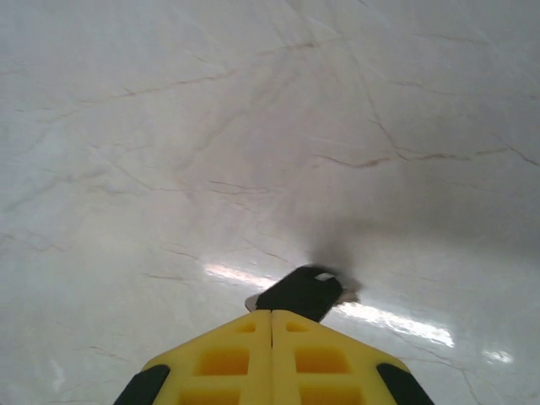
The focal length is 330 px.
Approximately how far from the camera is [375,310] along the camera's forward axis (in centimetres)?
13.9

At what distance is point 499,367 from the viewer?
0.407 ft

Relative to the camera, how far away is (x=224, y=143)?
155mm

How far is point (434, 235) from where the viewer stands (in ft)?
0.414

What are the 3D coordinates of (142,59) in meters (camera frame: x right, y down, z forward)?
(-0.062, -0.072, 0.165)

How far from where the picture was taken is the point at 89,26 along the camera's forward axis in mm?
175

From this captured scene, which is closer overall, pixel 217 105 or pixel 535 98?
pixel 535 98

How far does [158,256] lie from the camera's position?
18.1 centimetres

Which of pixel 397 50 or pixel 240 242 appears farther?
pixel 240 242

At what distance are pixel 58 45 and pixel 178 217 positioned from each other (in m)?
0.120

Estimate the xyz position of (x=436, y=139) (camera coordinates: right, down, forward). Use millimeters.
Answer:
(63, -23, 121)

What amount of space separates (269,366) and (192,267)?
0.117 metres

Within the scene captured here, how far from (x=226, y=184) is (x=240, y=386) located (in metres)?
0.109

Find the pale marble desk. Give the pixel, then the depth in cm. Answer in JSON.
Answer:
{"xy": [254, 126], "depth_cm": 14.8}

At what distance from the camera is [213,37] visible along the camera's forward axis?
148 mm

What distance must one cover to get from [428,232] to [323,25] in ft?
0.297

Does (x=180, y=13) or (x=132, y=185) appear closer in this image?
(x=180, y=13)

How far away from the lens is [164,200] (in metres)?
0.173
